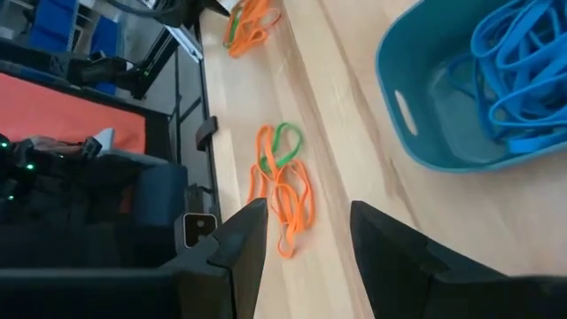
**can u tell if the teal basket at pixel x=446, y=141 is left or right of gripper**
Right.

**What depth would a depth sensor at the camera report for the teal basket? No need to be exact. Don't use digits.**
One hundred ninety-three millimetres.

